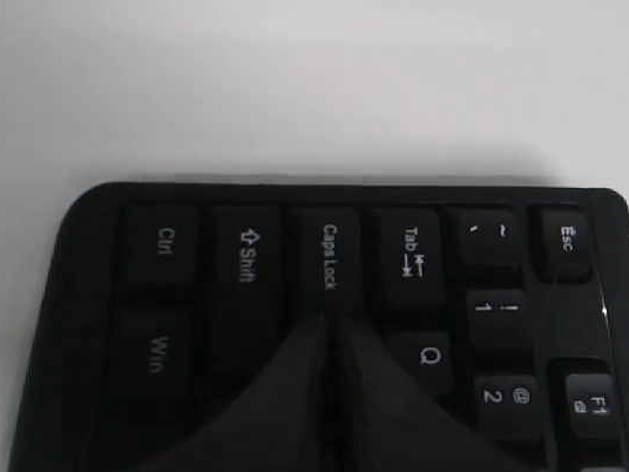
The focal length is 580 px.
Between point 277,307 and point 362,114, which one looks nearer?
point 277,307

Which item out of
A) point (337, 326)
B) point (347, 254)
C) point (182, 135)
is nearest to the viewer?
point (337, 326)

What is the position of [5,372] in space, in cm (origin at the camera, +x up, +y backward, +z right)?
(-3.2, -13.9, -7.2)

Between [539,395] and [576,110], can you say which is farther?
[576,110]

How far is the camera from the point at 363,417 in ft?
0.248

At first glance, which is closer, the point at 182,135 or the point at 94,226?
the point at 94,226

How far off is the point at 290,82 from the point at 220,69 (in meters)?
0.021

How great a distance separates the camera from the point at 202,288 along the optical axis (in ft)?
0.428

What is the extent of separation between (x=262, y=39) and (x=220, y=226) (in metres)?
0.068

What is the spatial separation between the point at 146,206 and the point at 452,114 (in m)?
0.093

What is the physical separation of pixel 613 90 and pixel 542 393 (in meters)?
0.104

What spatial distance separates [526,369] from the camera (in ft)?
0.427

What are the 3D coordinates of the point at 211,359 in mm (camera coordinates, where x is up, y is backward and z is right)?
(-26, -125, -22)

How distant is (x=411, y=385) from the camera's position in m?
0.085

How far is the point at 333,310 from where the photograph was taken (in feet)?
0.426

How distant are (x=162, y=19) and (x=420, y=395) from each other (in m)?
0.136

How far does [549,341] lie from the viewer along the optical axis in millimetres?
134

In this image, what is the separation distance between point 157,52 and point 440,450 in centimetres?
13.9

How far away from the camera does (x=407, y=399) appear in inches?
3.17

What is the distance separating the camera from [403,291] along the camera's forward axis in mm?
132

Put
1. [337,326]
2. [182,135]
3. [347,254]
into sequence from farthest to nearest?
[182,135]
[347,254]
[337,326]

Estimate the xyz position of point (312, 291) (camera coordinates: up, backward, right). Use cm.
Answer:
(-1.3, -13.1, 0.0)

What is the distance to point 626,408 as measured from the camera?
5.17 inches
